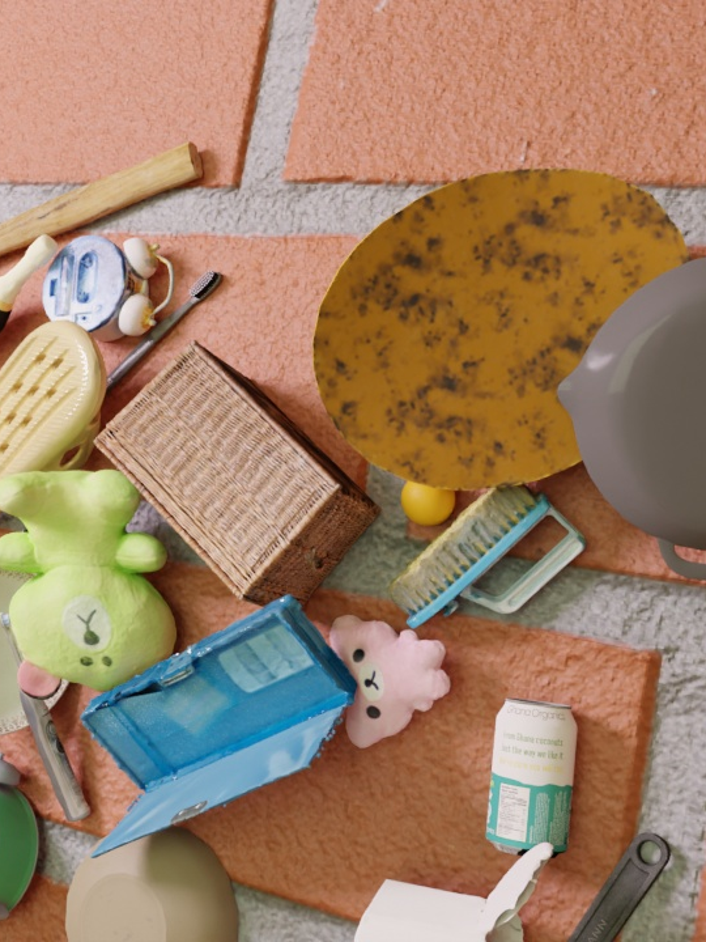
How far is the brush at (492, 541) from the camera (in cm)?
86.6
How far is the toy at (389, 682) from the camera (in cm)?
88.1
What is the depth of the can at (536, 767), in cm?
82.4
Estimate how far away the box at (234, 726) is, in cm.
88.2
